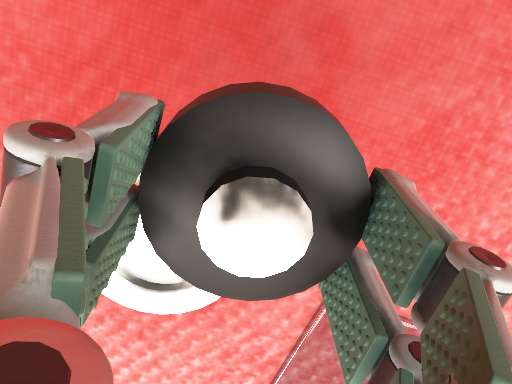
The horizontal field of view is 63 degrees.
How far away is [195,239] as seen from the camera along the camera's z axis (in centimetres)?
12.5

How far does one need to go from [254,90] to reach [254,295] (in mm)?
65

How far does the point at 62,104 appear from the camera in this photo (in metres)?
0.22

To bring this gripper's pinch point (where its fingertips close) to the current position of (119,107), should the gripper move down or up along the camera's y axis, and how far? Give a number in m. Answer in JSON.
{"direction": "up", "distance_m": 0.031}

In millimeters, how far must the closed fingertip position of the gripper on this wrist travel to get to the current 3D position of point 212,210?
20

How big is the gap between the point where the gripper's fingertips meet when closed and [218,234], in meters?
0.02

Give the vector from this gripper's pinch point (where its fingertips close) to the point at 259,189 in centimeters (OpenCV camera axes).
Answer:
(0.3, -1.0, -1.9)

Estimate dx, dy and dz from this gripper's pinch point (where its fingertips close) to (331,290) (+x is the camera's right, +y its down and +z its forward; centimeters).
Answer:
(2.8, 2.4, 1.5)

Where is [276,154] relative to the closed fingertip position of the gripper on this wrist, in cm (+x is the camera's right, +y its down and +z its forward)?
(0.8, -2.0, -1.5)

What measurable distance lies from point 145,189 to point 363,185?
0.06 m

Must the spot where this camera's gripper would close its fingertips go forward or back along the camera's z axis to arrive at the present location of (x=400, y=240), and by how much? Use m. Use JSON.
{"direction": "back", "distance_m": 0.020}

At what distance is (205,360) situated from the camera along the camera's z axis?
0.30 meters

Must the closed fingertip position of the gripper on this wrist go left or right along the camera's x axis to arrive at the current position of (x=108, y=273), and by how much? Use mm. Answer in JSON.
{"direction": "left", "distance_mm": 39}

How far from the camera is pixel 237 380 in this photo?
1.005 ft

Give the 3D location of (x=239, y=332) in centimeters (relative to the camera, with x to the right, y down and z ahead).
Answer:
(-1.1, 9.6, 28.8)

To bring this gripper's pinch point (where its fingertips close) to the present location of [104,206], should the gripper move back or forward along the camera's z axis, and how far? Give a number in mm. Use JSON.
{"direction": "back", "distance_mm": 38}

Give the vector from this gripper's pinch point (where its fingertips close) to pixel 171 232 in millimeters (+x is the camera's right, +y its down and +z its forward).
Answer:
(-23, 2, -5)

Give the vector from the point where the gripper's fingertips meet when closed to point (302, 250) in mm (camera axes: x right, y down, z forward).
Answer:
(15, 7, -11)

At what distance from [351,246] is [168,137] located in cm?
6.4

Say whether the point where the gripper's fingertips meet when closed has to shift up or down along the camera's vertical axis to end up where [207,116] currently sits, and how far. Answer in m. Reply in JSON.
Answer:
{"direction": "up", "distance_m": 0.030}
